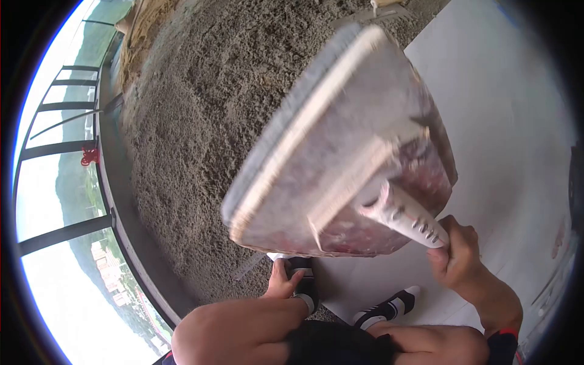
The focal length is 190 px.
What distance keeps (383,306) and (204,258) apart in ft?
2.230

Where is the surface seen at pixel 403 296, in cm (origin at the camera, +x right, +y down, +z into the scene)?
(30.6, 31.6, 41.3)

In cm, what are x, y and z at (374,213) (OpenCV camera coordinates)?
(4.1, 1.4, 9.6)

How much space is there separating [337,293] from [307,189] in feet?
1.716

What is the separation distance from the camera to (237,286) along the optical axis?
633 millimetres

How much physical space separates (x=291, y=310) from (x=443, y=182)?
350 mm

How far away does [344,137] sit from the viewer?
0.294 feet

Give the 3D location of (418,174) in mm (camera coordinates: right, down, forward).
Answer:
(77, -8, 103)

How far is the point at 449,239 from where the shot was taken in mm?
150

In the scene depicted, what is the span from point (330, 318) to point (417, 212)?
59.9 cm

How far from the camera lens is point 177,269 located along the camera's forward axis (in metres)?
0.738

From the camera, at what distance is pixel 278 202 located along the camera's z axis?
10.6 centimetres

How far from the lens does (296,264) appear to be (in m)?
0.493

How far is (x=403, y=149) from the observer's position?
85 millimetres

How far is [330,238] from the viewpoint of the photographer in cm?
11.8

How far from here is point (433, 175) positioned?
0.110 metres

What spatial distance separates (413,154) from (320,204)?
0.209 ft
